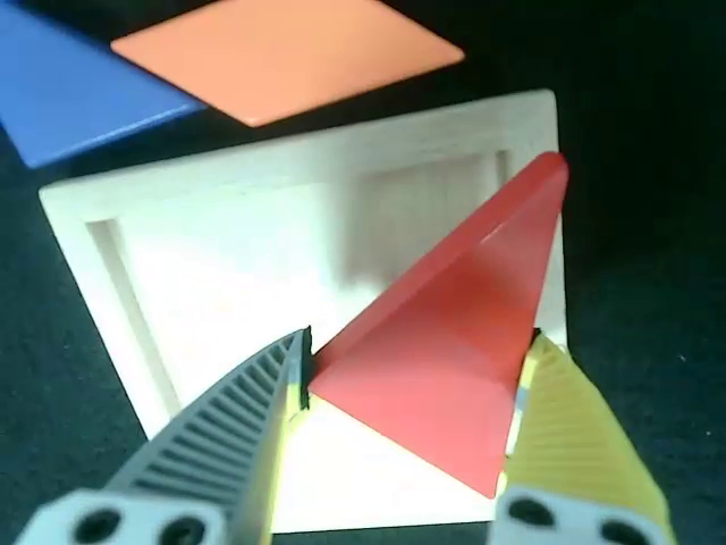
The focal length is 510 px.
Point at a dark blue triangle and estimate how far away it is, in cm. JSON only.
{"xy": [68, 102], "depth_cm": 11.8}
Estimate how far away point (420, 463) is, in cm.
15.6
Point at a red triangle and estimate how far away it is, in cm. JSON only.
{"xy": [454, 341], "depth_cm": 10.8}
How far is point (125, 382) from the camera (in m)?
0.150
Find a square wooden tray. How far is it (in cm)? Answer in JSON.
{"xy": [295, 153], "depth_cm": 12.1}
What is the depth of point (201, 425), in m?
0.093
